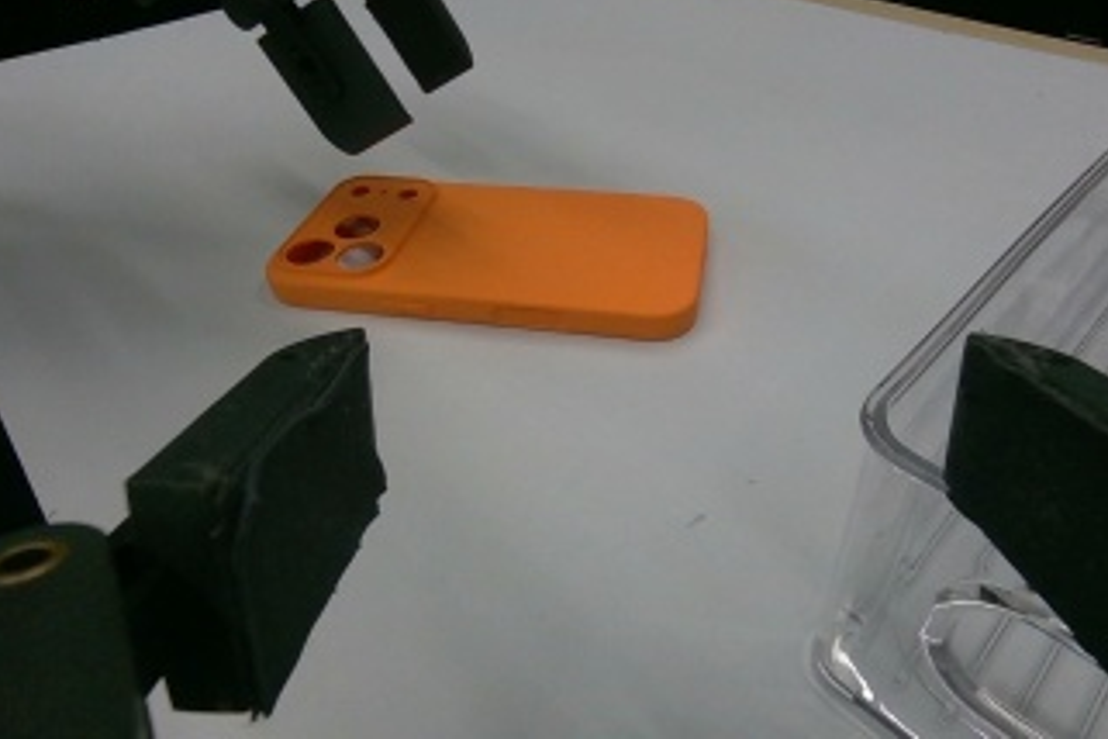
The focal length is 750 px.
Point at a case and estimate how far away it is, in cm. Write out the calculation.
Position in the image: (505, 257)
Edges: (291, 233), (703, 273)
Apparent size = sqrt((703 - 291)^2 + (273 - 233)^2) = 414 px
Real size: about 14.9 cm
Depth = focal length * real size / apparent size = 750 * 14.9 / 414 = 27.0 cm
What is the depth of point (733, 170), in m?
0.328
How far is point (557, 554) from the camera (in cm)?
18.1
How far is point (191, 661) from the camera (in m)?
0.064
